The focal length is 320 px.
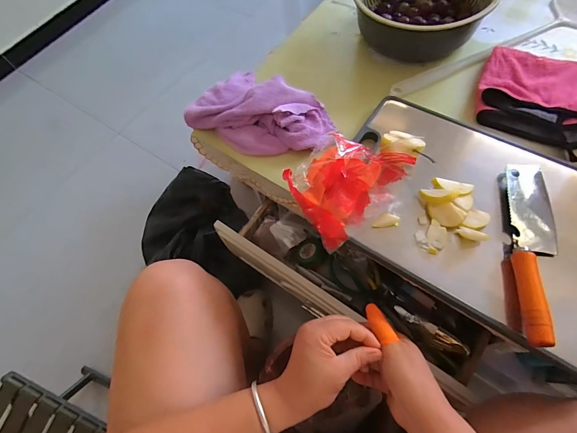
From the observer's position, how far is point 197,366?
1.299 feet

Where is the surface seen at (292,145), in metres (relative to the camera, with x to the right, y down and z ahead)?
(0.006, -0.105, 0.469)

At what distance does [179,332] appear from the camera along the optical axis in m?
0.40

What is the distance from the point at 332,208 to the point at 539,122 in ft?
1.05

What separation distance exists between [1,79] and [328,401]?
78.13 inches

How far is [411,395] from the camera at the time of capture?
0.31 m

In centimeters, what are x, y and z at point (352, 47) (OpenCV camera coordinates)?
(11.7, -30.7, 57.6)

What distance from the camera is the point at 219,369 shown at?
409 millimetres

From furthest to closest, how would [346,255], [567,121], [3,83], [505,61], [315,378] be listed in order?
[3,83]
[346,255]
[505,61]
[567,121]
[315,378]

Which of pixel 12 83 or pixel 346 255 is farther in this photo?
pixel 12 83

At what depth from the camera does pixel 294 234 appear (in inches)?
27.67

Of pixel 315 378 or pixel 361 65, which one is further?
pixel 361 65

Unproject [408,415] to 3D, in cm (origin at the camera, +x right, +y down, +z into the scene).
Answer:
(11.6, 19.3, 30.7)

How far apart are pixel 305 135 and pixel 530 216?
0.30 metres

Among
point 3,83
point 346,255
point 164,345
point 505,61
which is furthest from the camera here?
point 3,83

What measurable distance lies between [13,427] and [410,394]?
70.2 cm

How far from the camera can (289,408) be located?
0.33 metres

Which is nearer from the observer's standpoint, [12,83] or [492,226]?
[492,226]

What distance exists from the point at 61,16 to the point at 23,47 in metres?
0.24

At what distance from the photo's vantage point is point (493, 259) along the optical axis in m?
0.38

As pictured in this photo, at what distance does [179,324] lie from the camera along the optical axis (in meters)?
0.40

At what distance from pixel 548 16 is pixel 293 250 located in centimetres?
62.9

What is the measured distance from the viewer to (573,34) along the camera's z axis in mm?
525
